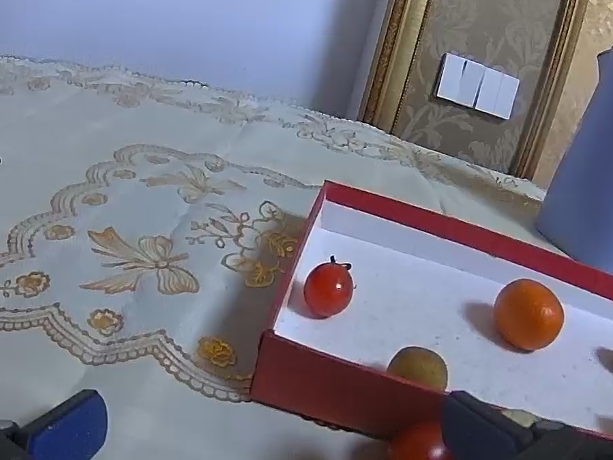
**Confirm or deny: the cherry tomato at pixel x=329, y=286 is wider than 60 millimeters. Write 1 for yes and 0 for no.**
0

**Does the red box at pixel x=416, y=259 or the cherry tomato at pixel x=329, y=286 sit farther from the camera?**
The red box

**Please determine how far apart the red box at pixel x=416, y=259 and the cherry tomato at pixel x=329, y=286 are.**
11.7 centimeters

